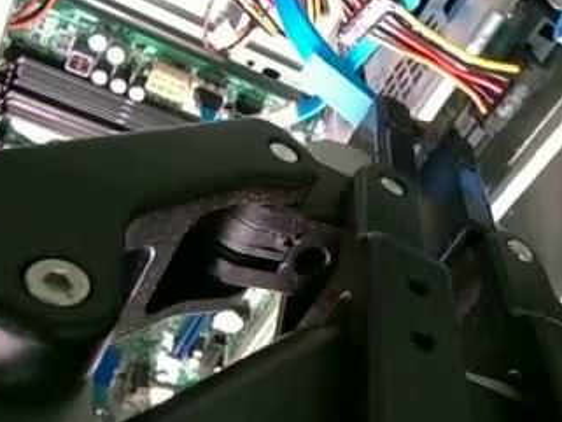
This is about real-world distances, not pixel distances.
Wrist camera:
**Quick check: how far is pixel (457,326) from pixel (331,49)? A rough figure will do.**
Roughly 9 cm

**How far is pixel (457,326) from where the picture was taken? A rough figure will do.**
Roughly 9 cm

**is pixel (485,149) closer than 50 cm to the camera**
Yes

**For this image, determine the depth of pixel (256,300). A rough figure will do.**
Roughly 45 cm

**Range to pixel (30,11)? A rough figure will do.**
Roughly 31 cm

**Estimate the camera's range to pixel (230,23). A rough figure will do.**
Roughly 33 cm

